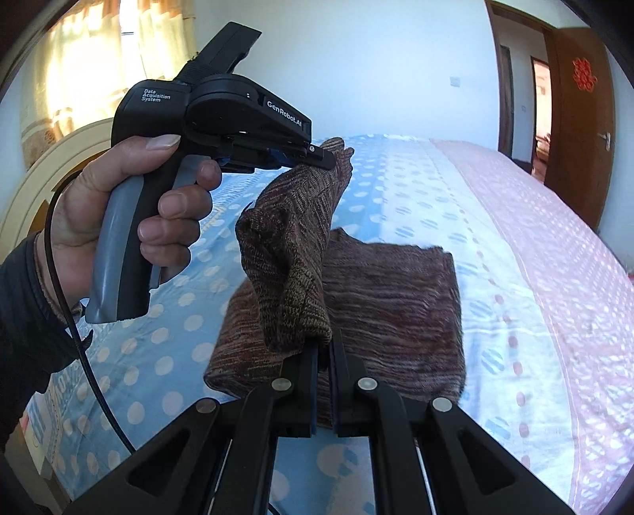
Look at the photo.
Who's farther from the camera here, pixel (387, 229) or pixel (389, 153)? pixel (389, 153)
Who's farther from the camera here, pixel (174, 110) or pixel (382, 166)? pixel (382, 166)
Who's farther from the camera here, pixel (438, 185) or pixel (392, 240)? pixel (438, 185)
What's the camera depth reading for pixel (477, 223)? about 36 centimetres
What is the Euclidean distance between pixel (382, 166) and pixel (392, 240)? about 41 centimetres
